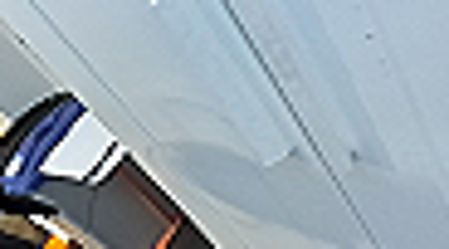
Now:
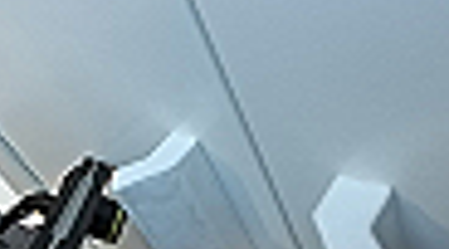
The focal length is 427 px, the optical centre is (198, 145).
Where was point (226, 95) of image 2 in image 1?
out of view
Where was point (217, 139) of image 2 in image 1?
out of view
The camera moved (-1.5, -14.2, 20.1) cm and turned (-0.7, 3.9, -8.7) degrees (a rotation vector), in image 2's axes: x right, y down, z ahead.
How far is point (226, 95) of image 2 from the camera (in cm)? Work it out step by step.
In image 1: out of view, so can't triangulate
Depth by eye ≈ 12.2 cm
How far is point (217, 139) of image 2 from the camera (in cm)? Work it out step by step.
In image 1: out of view, so can't triangulate
Depth by eye ≈ 14.0 cm
